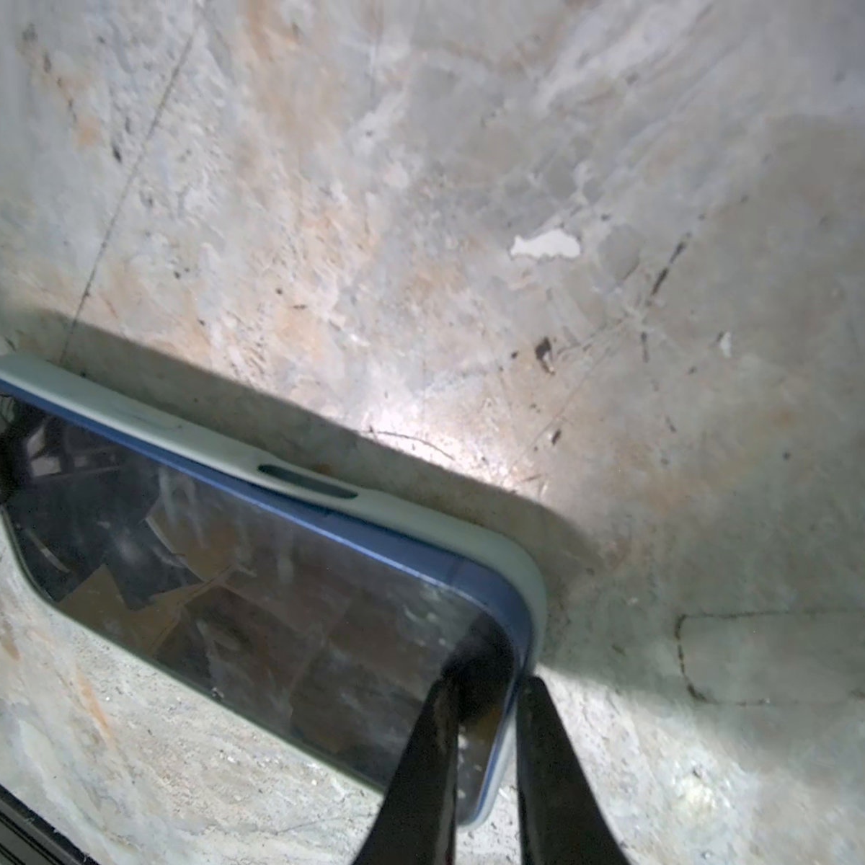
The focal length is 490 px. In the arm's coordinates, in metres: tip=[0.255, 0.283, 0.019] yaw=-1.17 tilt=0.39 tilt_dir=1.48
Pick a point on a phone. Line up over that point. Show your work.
Phone: pixel (294, 590)
Going straight down, the gripper lands at: (481, 699)
Offset right in the image ≈ -0.042 m
Offset up in the image ≈ 0.014 m
Image right, in the arm's axes = (cos(yaw), sin(yaw)) = (cos(-1.17), sin(-1.17)) = (0.390, -0.921)
Image up, in the arm's axes = (-sin(yaw), cos(yaw)) = (0.921, 0.390)
Move = offset right · image right + offset up · image up = -0.042 · (0.390, -0.921) + 0.014 · (0.921, 0.390) = (-0.003, 0.044) m
Goal = tip + move = (0.255, 0.283) + (-0.003, 0.044) = (0.252, 0.327) m
Distance to move = √((-0.003)² + 0.044²) = 0.044 m
Already lined up (within 0.02 m)? 0.044 ≥ 0.02, so no
